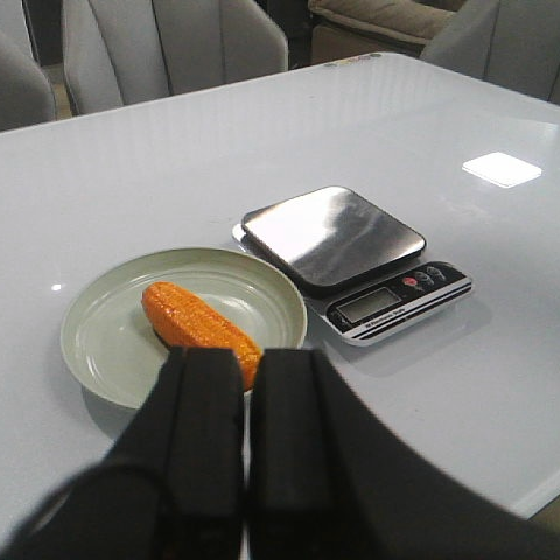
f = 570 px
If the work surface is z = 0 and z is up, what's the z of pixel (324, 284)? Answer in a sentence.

Its height is 3.9 centimeters.

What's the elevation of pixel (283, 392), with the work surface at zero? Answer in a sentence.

Its height is 26.3 centimeters.

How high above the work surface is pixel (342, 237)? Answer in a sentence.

It's 3.9 centimeters up.

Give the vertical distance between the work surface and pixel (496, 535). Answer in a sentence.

It's 28.0 centimeters up.

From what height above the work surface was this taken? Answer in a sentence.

The camera is at 34.0 centimeters.

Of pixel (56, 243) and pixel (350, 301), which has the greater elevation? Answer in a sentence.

It's pixel (350, 301).

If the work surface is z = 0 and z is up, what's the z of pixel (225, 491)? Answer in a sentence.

It's 27.1 centimeters up.

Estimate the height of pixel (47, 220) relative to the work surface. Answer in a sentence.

It's 0.0 centimeters up.

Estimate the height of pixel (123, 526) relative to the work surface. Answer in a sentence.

It's 27.8 centimeters up.

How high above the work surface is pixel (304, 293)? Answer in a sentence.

It's 2.8 centimeters up.

